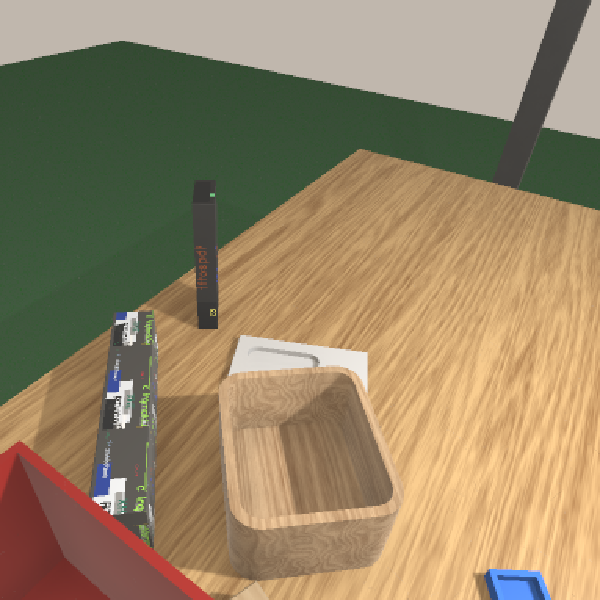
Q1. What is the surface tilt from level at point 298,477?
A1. ~0 degrees.

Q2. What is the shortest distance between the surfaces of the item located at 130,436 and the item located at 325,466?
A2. ~2.3 inches.

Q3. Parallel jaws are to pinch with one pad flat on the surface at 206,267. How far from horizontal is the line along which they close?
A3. ~0 degrees.

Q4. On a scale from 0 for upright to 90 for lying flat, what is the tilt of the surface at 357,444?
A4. ~0 degrees.

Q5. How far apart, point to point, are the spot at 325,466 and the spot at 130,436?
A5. ~7.0 inches.

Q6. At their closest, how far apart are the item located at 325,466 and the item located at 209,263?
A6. ~6.0 inches.

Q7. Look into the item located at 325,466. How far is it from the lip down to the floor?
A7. ~2.8 inches.

